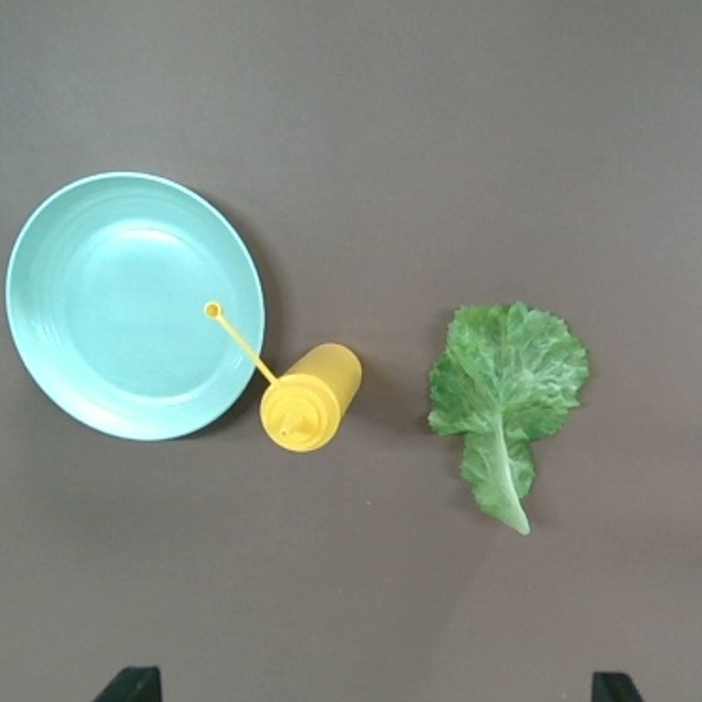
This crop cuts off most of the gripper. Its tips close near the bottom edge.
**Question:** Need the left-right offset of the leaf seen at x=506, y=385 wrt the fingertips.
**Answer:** 7.0 cm to the right

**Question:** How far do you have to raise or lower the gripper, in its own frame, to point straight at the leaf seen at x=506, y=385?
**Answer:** 4.3 cm up

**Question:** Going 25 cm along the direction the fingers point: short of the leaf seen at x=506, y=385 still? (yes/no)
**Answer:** yes

